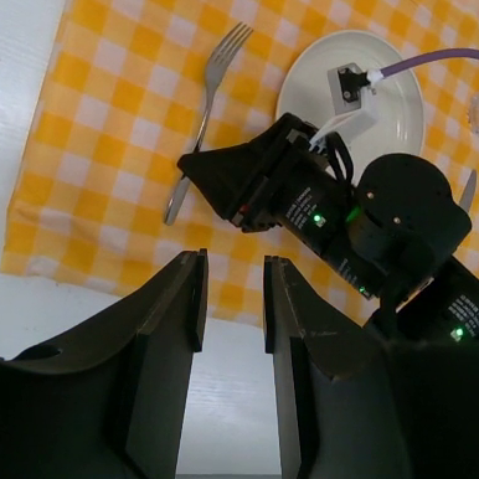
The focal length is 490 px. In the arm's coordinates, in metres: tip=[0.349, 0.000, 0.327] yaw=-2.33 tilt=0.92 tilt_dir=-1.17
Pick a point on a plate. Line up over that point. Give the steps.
Plate: at (305, 97)
Spot straight below the gripper: (82, 207)
Error right in the picture ≈ 0.223 m
Error up in the picture ≈ 0.111 m
Picture right, in the arm's axes = (cos(yaw), sin(yaw)) = (cos(-2.33), sin(-2.33)) = (-0.688, -0.725)
Picture up, in the arm's axes = (-sin(yaw), cos(yaw)) = (0.725, -0.688)
Move = error right · picture right + error up · picture up = 0.223 · (-0.688, -0.725) + 0.111 · (0.725, -0.688) = (-0.073, -0.238) m
Target = tip + move = (0.349, 0.000) + (-0.073, -0.238) = (0.276, -0.238) m
Distance to move = √((-0.073)² + (-0.238)²) = 0.249 m
Already lined up (within 0.02 m)? 0.249 ≥ 0.02, so no
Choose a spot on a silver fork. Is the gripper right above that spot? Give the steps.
Silver fork: at (217, 63)
Spot straight below the gripper: (82, 207)
Error right in the picture ≈ 0.124 m
Error up in the picture ≈ 0.134 m
Picture right, in the arm's axes = (cos(yaw), sin(yaw)) = (cos(-2.33), sin(-2.33)) = (-0.688, -0.725)
Picture up, in the arm's axes = (-sin(yaw), cos(yaw)) = (0.725, -0.688)
Move = error right · picture right + error up · picture up = 0.124 · (-0.688, -0.725) + 0.134 · (0.725, -0.688) = (0.012, -0.182) m
Target = tip + move = (0.349, 0.000) + (0.012, -0.182) = (0.361, -0.182) m
Distance to move = √(0.012² + (-0.182)²) = 0.182 m
Lined up (within 0.02 m)? 0.182 ≥ 0.02, so no
